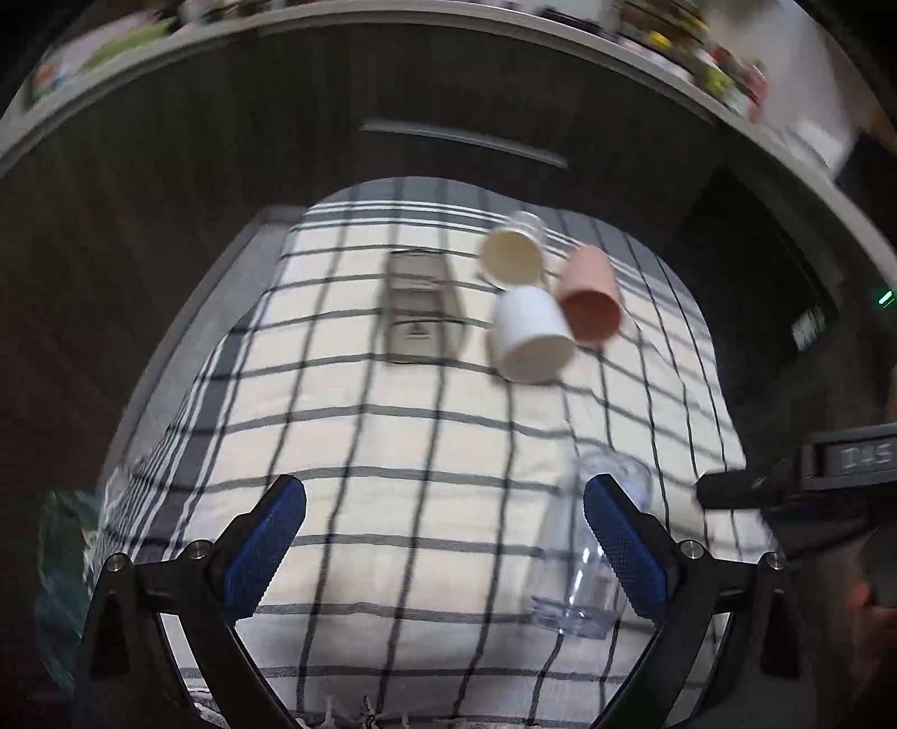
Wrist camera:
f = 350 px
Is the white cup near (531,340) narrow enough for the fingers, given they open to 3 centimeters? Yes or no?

No.

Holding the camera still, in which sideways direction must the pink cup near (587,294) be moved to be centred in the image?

left

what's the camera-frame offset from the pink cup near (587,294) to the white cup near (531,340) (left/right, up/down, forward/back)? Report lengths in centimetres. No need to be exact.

left by 7, down by 5, back by 5

